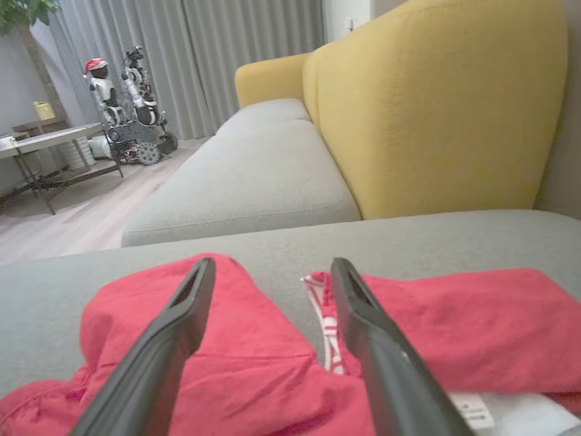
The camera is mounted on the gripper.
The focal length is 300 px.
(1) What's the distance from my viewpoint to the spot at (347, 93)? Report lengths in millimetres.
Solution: 771mm
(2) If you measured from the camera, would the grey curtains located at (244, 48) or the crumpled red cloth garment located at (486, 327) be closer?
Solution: the crumpled red cloth garment
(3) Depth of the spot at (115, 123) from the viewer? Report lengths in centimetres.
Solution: 308.1cm
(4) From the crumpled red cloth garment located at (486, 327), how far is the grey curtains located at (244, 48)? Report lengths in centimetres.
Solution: 368.3cm
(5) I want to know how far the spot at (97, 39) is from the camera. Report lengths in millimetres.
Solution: 3226mm
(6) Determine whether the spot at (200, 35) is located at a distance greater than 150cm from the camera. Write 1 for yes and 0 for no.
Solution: 1
